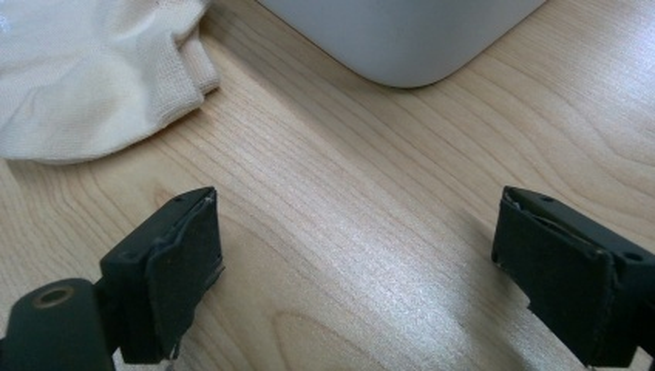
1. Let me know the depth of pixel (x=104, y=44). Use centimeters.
13.7 centimeters
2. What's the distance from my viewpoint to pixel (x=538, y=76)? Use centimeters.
13.5 centimeters
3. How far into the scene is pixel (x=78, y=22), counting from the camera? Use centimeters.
14.3 centimeters
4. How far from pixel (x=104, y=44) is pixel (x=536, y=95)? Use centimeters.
17.5 centimeters
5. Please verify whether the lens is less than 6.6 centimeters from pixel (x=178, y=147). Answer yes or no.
no
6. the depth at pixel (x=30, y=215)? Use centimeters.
10.9 centimeters
